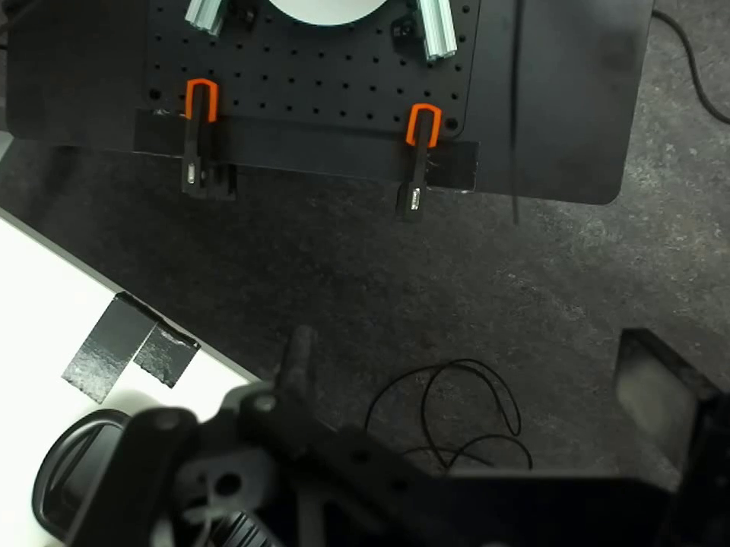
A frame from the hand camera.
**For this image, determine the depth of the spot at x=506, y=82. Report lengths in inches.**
20.6

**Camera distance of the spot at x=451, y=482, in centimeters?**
8.3

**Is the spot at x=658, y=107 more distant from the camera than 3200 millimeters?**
no

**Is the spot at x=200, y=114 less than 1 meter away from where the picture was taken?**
yes

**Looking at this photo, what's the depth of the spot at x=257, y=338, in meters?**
1.369

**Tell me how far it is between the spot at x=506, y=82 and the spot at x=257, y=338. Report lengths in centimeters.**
99.4

